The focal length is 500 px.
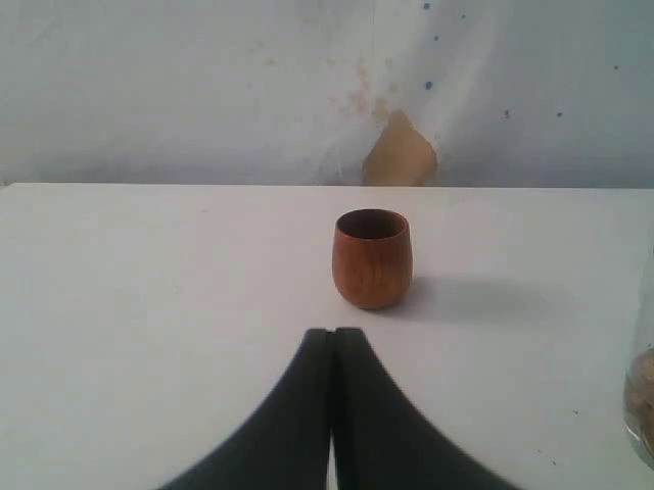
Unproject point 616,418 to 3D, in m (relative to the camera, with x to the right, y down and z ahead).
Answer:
(0.192, 0.129, 0.335)

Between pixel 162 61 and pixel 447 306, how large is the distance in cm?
53.7

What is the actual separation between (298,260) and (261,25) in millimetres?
351

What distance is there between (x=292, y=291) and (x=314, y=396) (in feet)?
1.34

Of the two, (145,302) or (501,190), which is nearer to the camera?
(145,302)

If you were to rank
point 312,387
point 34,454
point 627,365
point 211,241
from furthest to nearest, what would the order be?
1. point 211,241
2. point 627,365
3. point 34,454
4. point 312,387

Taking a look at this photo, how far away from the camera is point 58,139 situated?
80.2 cm

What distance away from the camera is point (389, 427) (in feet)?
0.25

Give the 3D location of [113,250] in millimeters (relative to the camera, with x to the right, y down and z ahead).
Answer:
(-246, 32, 589)

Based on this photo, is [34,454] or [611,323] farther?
[611,323]

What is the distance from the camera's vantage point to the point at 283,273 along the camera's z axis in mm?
525

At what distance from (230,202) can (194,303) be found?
0.873 ft

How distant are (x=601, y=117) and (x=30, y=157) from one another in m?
0.87

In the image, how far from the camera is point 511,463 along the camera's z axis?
0.30 m

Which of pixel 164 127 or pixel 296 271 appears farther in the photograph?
pixel 164 127

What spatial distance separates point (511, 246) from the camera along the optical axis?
1.857 ft

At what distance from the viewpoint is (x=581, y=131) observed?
721 millimetres

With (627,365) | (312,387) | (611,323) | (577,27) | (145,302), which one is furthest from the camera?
(577,27)

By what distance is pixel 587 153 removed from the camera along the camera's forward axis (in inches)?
28.92

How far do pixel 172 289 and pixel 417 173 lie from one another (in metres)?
0.42

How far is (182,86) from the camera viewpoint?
744mm

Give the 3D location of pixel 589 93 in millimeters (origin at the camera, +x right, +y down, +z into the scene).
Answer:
(361, -178, 697)

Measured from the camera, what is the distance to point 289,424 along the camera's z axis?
76mm
